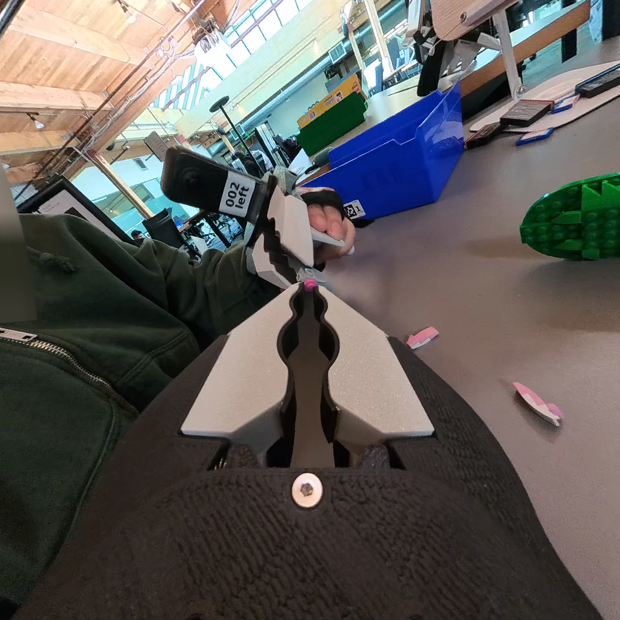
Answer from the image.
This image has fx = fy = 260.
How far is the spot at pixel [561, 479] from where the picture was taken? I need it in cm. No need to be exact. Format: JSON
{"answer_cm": 12}
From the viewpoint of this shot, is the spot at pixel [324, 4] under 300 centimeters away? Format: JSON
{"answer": false}
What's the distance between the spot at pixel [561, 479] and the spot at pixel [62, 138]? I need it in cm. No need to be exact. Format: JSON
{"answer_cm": 747}
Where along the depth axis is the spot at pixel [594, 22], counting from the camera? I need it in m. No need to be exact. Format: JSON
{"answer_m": 0.50}
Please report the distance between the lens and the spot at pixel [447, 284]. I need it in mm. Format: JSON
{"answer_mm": 244}
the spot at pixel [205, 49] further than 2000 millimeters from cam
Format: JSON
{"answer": true}
